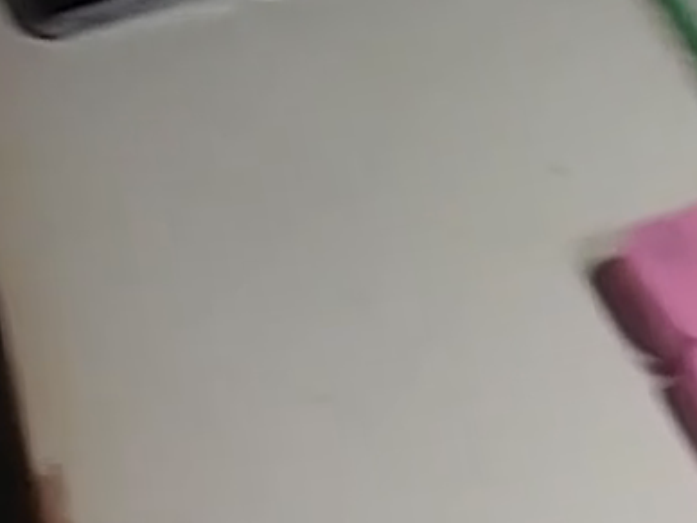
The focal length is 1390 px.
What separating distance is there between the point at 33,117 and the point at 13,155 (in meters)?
0.02

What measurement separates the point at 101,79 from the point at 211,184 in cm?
5.6

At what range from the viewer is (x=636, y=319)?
43.4 cm

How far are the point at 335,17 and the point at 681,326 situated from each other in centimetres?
19.0

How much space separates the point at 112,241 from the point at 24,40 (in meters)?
0.08

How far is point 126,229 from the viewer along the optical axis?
536 millimetres

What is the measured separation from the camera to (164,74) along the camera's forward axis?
0.52 meters

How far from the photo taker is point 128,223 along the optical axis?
535 mm

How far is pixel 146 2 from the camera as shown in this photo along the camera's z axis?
50.8 cm

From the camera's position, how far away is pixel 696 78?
1.650ft

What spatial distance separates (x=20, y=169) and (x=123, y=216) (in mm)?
41

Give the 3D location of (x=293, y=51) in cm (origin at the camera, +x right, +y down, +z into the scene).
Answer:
(-2.1, -7.9, 52.4)

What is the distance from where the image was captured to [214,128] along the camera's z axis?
0.52 metres

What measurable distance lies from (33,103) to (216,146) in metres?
0.07

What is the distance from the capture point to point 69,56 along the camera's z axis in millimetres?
507

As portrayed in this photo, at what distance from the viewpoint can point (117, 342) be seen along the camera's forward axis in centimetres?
55.0

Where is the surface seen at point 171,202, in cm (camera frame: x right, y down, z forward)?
(-6.7, -2.2, 52.9)

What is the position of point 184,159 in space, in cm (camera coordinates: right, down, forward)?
(-6.1, -3.8, 52.3)
